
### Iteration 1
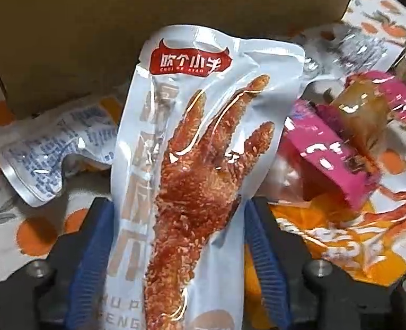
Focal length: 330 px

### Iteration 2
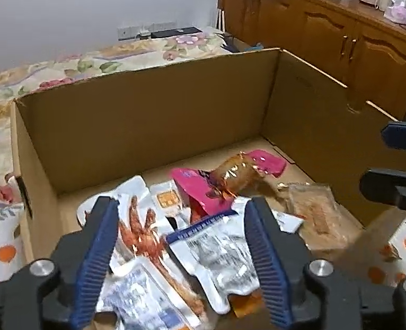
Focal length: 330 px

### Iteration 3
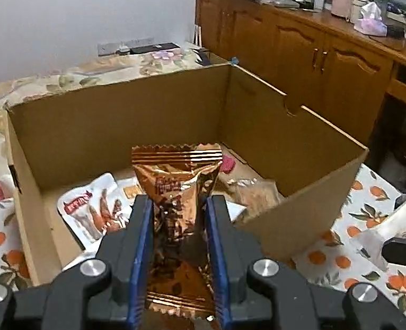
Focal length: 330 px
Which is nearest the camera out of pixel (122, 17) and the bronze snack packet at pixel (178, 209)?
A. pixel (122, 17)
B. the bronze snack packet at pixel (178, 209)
B
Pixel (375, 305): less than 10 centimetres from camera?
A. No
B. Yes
B
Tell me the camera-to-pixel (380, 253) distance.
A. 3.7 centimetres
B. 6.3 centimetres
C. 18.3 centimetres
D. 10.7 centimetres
C
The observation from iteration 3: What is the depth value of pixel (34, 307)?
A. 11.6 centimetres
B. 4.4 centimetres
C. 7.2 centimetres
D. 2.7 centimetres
C
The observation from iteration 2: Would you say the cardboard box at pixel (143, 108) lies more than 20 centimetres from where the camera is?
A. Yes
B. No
A
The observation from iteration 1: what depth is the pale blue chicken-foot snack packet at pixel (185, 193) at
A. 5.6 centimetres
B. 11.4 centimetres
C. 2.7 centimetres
B
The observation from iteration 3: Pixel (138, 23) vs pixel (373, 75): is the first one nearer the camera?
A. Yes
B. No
B
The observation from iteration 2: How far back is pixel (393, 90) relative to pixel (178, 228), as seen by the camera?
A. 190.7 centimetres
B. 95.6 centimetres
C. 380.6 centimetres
B
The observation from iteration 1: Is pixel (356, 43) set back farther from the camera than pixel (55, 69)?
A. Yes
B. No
A
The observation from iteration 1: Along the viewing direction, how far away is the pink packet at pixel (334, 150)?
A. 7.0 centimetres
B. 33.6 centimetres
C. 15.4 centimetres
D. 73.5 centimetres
C
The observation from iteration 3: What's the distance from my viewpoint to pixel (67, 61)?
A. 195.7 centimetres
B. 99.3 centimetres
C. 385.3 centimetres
A
